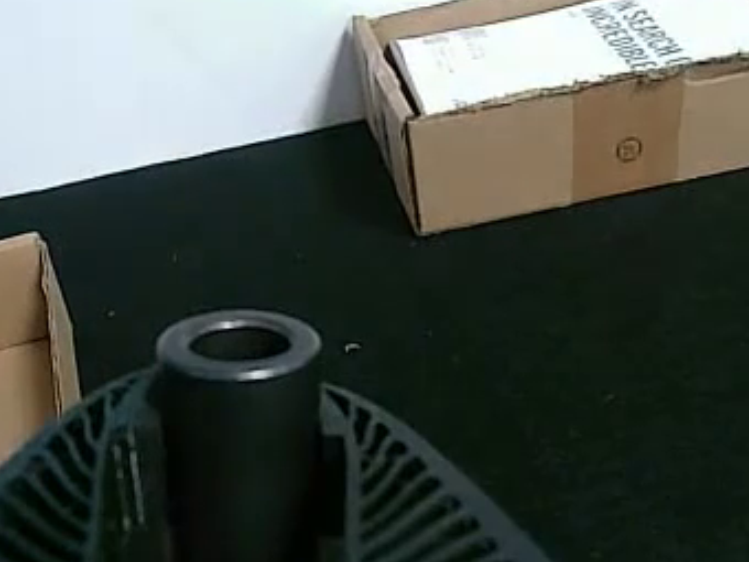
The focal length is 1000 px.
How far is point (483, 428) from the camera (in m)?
0.30
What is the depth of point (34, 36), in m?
0.43
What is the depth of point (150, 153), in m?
0.47
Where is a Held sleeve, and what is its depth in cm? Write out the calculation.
Position in the image: (236, 494)
Endpoints: (168, 477), (318, 477)
Apparent span = 318 - 168 = 150 px
Actual span ≈ 1.9 cm
Depth = focal length * actual span / apparent span = 1000 * 1.9 / 150 = 12.7 cm
